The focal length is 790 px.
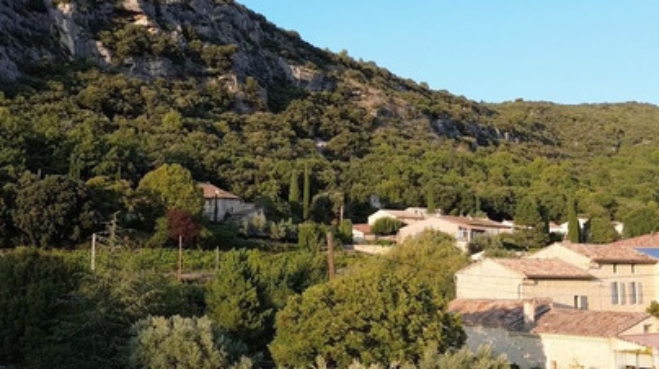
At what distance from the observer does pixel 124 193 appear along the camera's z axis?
1673 inches

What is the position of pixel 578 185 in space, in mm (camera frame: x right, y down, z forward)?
(23221, 72, 73669)

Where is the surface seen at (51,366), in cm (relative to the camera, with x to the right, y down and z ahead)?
(-768, 502, 2224)

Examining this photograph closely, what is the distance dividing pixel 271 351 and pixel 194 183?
23048 mm

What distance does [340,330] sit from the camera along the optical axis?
23.2 metres

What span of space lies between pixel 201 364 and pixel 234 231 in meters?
24.9

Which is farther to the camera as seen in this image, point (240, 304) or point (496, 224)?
point (496, 224)

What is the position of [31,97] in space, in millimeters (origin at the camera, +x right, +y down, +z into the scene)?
(-24963, -7337, 66932)

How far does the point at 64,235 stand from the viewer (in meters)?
38.7

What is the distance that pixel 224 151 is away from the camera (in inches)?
2522

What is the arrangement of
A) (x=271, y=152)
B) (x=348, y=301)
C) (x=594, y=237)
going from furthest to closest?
1. (x=271, y=152)
2. (x=594, y=237)
3. (x=348, y=301)

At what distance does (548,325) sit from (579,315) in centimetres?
127

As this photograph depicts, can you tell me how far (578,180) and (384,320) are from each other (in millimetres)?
58857

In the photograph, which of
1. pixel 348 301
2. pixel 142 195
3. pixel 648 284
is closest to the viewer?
pixel 348 301

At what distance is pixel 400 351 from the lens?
2270 centimetres

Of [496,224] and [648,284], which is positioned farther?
[496,224]

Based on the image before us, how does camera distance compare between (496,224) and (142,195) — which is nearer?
(142,195)

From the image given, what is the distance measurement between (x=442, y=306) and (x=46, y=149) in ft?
108

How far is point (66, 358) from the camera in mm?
22483

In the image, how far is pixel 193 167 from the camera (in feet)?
189

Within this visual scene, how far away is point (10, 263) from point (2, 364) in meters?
3.30

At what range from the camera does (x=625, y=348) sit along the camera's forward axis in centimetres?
2510

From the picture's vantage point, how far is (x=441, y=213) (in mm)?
64426
